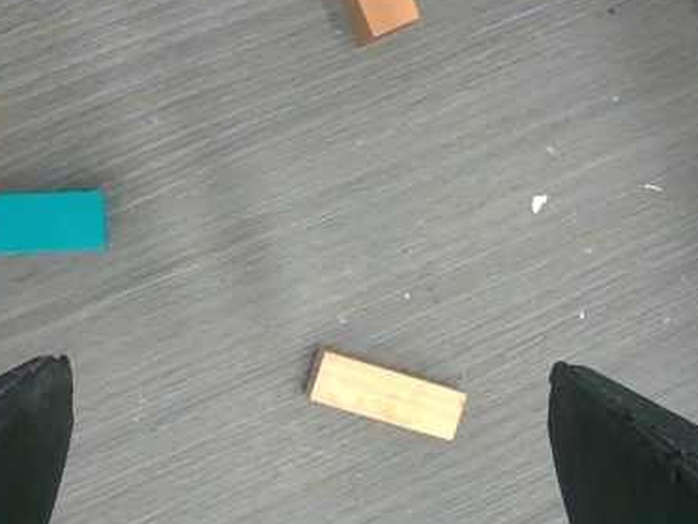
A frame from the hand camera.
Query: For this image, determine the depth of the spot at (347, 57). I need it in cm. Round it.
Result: About 39 centimetres from the camera.
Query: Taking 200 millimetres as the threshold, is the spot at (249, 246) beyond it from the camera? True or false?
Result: true
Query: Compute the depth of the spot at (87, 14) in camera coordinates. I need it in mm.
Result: Looks like 359 millimetres.
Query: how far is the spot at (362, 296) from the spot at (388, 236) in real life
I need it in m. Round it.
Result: Roughly 0.03 metres.
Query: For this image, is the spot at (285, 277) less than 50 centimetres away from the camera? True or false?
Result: true
